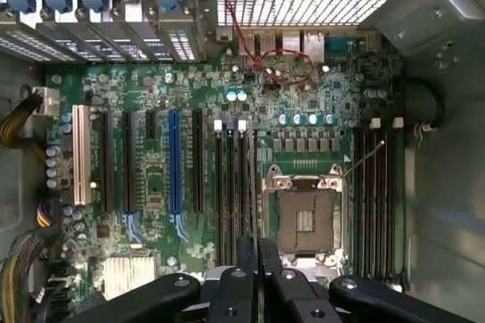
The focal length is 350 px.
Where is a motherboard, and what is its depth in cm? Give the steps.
Position in the image: (178, 159)
Endpoints: (47, 183), (401, 154)
Apparent size = sqrt((401 - 47)**2 + (183 - 154)**2) = 355 px
True size ~ 31.9 cm
Distance from the camera = focal length * true size / apparent size = 350 * 31.9 / 355 = 31.5 cm
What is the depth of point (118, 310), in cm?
8.7
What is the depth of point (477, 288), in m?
0.229
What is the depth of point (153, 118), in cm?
30.9
